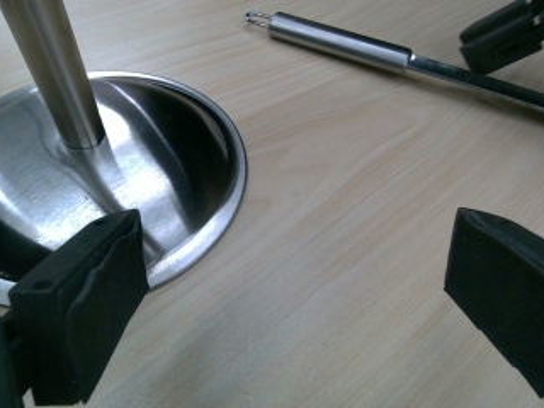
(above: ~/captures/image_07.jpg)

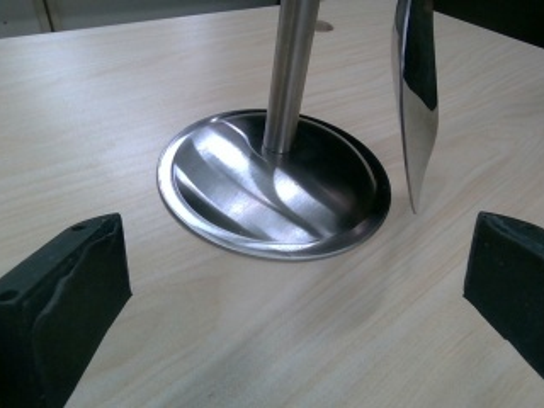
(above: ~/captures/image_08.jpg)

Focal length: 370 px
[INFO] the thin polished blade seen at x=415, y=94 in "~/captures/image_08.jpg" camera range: 15.4cm
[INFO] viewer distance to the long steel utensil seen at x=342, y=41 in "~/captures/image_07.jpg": 25.1cm
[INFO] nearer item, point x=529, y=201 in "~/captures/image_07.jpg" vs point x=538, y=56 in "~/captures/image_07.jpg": point x=529, y=201 in "~/captures/image_07.jpg"
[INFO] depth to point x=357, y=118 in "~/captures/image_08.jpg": 30.5cm
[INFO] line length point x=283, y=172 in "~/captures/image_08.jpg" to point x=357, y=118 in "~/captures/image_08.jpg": 11.2cm
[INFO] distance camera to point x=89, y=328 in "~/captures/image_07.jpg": 6.8cm
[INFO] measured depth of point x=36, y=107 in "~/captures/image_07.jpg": 18.7cm
